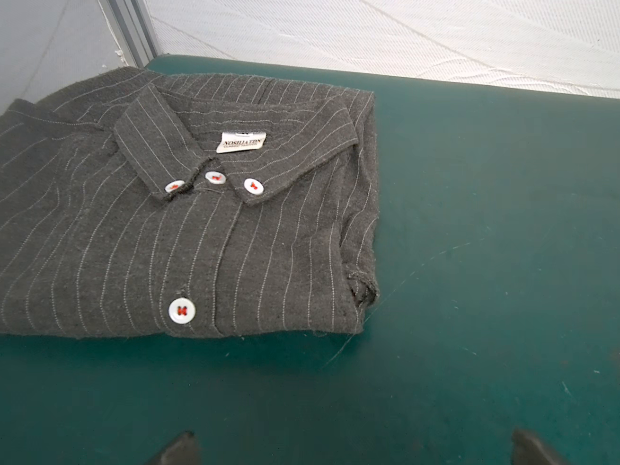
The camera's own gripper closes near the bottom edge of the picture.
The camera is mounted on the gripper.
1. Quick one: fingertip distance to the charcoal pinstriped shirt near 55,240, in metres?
about 0.189 metres
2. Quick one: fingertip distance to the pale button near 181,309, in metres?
about 0.105 metres
